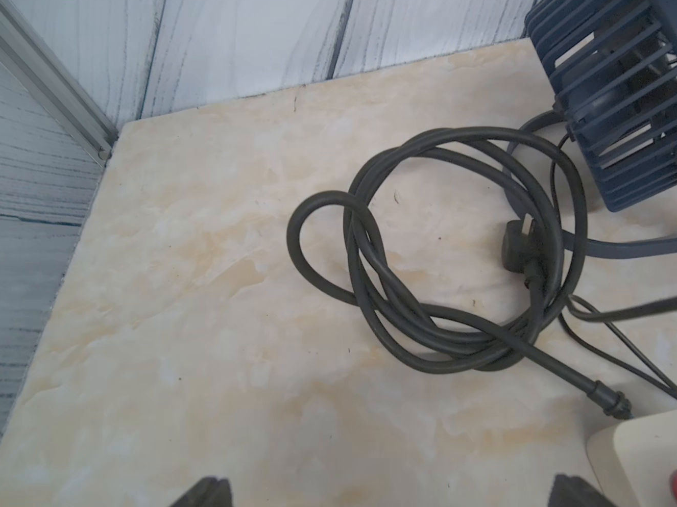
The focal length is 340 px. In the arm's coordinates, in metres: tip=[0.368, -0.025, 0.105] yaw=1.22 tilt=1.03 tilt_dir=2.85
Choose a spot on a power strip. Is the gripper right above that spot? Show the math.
Power strip: at (647, 461)
Going straight down, the gripper lands at: (399, 500)
Error right in the image ≈ 0.110 m
Error up in the image ≈ 0.011 m
Image right, in the arm's axes = (cos(yaw), sin(yaw)) = (cos(1.22), sin(1.22)) = (0.344, 0.939)
Image up, in the arm's axes = (-sin(yaw), cos(yaw)) = (-0.939, 0.344)
Move = error right * image right + error up * image up = 0.110 * (0.344, 0.939) + 0.011 * (-0.939, 0.344) = (0.028, 0.107) m
Target = tip + move = (0.368, -0.025) + (0.028, 0.107) = (0.396, 0.082) m
Length of the move = sqrt(0.028^2 + 0.107^2) = 0.111 m
Lined up (within 0.02 m)? 0.111 >= 0.02, so no
